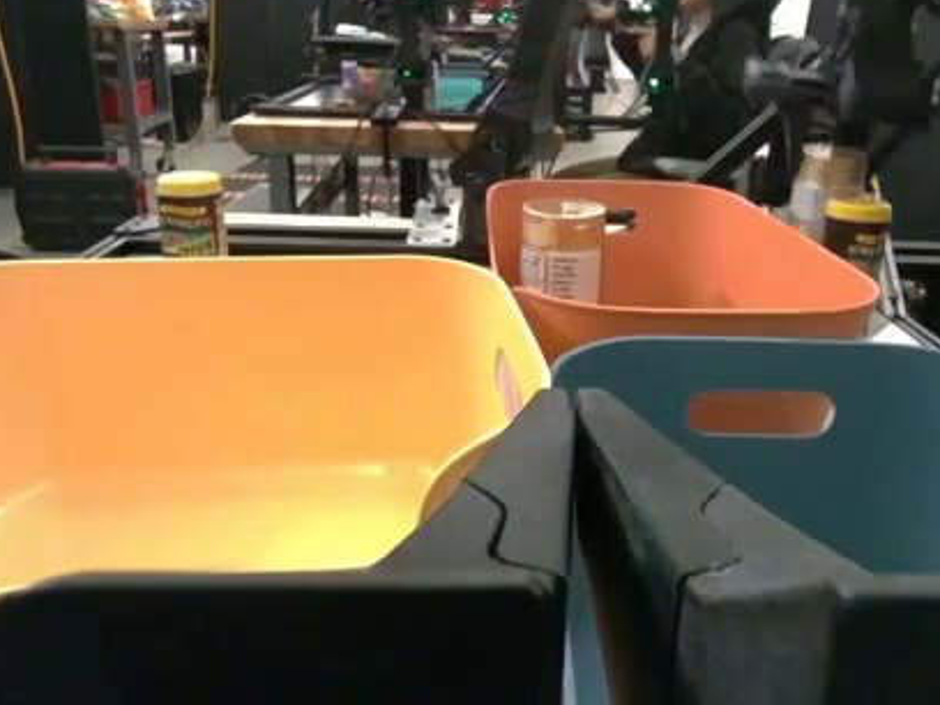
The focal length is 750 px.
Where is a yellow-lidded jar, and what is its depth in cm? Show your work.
Position in the image: (190, 190)
Edges: (161, 216), (220, 211)
Size in pixels = √((220 − 161)² + (216 − 211)²) = 59 px
Real size ≈ 4.7 cm
Depth = focal length × real size ÷ size in pixels = 750 × 4.7 ÷ 59 = 59.7 cm
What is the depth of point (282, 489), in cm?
38.9
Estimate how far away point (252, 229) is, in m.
0.844
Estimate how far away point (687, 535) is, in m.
0.064
